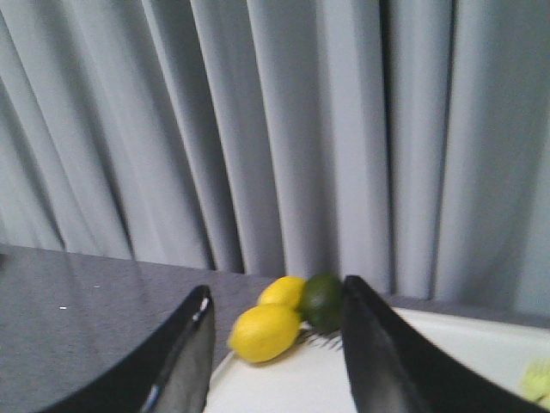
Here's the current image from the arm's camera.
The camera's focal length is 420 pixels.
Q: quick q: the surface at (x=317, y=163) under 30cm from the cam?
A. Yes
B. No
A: B.
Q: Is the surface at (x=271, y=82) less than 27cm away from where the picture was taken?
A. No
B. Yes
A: A.
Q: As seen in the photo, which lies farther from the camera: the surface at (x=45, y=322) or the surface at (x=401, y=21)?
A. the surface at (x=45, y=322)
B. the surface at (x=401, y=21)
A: A.
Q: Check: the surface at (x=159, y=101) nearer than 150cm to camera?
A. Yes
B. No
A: A.
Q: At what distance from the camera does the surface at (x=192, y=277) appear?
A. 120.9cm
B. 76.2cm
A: B.
